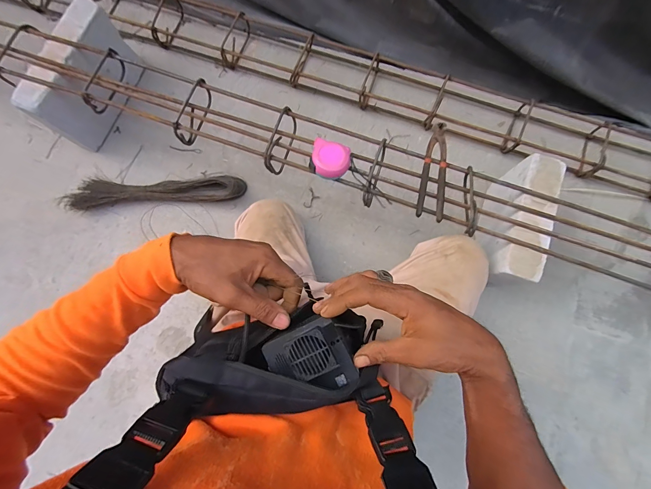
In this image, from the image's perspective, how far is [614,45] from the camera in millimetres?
822

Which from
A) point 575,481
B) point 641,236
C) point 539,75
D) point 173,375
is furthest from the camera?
point 539,75

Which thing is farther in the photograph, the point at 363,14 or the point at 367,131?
the point at 363,14

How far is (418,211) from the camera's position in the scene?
2.036 ft

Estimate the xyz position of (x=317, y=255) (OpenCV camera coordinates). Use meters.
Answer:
(-0.021, 0.029, 0.849)

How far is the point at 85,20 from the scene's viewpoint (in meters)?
0.757

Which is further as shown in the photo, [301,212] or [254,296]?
[301,212]

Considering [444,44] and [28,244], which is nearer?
[28,244]

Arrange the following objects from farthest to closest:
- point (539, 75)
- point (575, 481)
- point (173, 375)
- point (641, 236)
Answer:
point (539, 75)
point (641, 236)
point (575, 481)
point (173, 375)

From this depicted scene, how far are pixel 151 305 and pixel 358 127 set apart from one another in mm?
759

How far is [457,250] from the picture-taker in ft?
2.075

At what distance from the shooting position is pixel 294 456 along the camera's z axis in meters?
0.276

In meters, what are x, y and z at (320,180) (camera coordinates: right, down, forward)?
(-0.015, -0.179, 0.878)

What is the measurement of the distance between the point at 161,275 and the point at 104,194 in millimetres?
702

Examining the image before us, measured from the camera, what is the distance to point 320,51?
3.083ft

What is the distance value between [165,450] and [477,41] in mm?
1197

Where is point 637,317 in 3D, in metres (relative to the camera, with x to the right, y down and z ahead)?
(0.794, 0.187, 0.804)

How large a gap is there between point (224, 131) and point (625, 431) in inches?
50.44

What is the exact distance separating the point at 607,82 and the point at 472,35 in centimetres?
38.9

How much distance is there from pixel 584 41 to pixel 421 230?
661 millimetres

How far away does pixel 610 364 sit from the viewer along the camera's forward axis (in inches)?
30.55

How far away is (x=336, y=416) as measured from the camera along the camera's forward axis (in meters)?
0.354

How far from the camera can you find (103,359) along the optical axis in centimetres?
32.8
